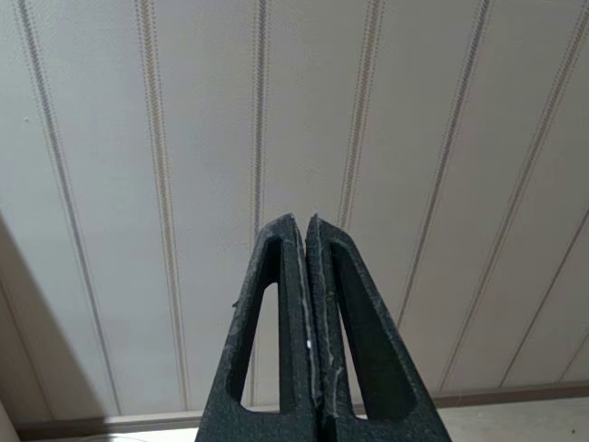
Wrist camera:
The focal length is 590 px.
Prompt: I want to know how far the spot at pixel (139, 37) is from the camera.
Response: ~66.1 cm

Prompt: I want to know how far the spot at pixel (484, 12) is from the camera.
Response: ~70.9 cm

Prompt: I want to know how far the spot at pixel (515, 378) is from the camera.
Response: ~124.9 cm

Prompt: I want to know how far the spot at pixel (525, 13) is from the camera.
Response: ~71.8 cm

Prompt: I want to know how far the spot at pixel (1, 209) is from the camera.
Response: ~77.3 cm

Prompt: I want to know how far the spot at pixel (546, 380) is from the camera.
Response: ~127.4 cm

